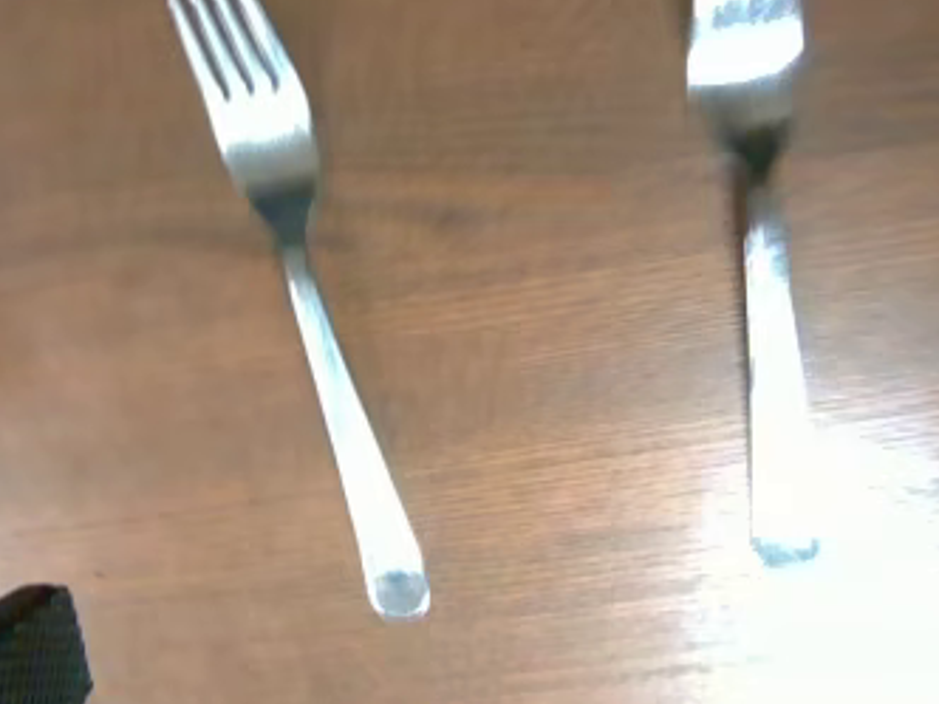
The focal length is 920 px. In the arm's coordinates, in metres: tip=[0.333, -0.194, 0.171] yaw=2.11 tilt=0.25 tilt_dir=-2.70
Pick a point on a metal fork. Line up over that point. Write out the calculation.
Metal fork: at (258, 114)
Spot straight below the gripper: (500, 309)
Offset right in the image ~ -0.066 m
Offset up in the image ~ 0.055 m
Image right, in the arm's axes = (cos(yaw), sin(yaw)) = (cos(2.11), sin(2.11)) = (-0.513, 0.858)
Image up, in the arm's axes = (-sin(yaw), cos(yaw)) = (-0.858, -0.513)
Move = offset right * image right + offset up * image up = -0.066 * (-0.513, 0.858) + 0.055 * (-0.858, -0.513) = (-0.013, -0.085) m
New position = tip + move = (0.333, -0.194) + (-0.013, -0.085) = (0.320, -0.279) m
Distance to move = sqrt((-0.013)**2 + (-0.085)**2) = 0.086 m
Lined up before moving (within 0.02 m)? 0.086 >= 0.02, so no
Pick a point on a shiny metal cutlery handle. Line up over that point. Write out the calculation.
Shiny metal cutlery handle: at (380, 515)
Spot straight below the gripper: (500, 309)
Offset right in the image ~ -0.036 m
Offset up in the image ~ -0.065 m
Image right, in the arm's axes = (cos(yaw), sin(yaw)) = (cos(2.11), sin(2.11)) = (-0.513, 0.858)
Image up, in the arm's axes = (-sin(yaw), cos(yaw)) = (-0.858, -0.513)
Move = offset right * image right + offset up * image up = -0.036 * (-0.513, 0.858) + (-0.065) * (-0.858, -0.513) = (0.074, 0.002) m
New position = tip + move = (0.333, -0.194) + (0.074, 0.002) = (0.407, -0.192) m
Distance to move = sqrt(0.074**2 + 0.002**2) = 0.074 m
Lined up before moving (within 0.02 m)? 0.074 >= 0.02, so no
